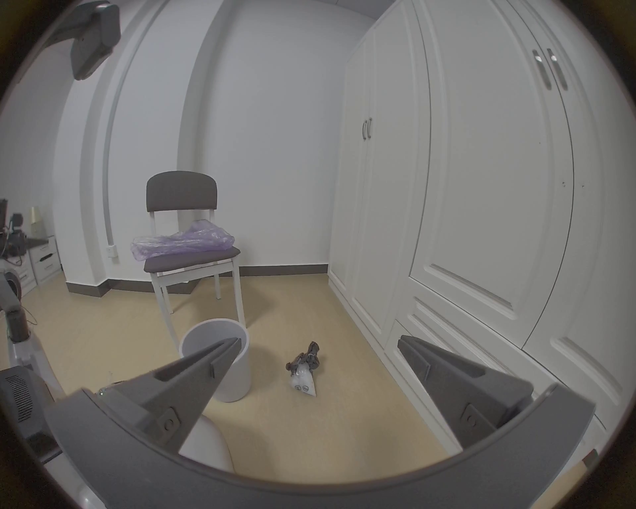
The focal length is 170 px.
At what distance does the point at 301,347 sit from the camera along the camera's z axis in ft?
2.498

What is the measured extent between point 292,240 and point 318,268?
14.31 inches

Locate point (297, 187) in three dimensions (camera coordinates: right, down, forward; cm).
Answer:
(-15.6, -53.3, 129.6)

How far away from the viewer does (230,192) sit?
1172mm

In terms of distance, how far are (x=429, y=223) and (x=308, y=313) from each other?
828 millimetres

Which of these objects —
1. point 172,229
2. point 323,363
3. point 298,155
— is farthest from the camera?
point 298,155

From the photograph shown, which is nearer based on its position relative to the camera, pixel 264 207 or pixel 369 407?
pixel 369 407

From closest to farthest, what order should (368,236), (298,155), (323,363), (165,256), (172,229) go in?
(165,256) → (323,363) → (368,236) → (172,229) → (298,155)

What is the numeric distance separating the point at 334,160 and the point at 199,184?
3.305 ft

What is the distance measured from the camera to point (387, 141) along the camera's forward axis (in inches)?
23.98

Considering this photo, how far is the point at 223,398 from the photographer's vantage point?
1.415 ft

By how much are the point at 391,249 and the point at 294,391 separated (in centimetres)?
66.1

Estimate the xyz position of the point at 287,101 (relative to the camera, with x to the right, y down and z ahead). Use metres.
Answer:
(-0.233, -1.188, 1.043)

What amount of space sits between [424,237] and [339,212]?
2.322 feet

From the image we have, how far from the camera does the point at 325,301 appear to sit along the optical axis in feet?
3.848

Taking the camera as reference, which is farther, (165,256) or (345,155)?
(345,155)

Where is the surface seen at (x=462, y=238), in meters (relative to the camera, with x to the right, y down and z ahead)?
(0.370, -0.044, 0.358)

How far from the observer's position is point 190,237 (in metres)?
0.608

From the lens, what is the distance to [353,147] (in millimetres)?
885

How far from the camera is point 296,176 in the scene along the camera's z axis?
1.266 m

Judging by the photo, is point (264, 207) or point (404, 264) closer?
point (404, 264)

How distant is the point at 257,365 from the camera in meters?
0.632

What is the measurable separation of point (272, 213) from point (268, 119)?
74.2 cm
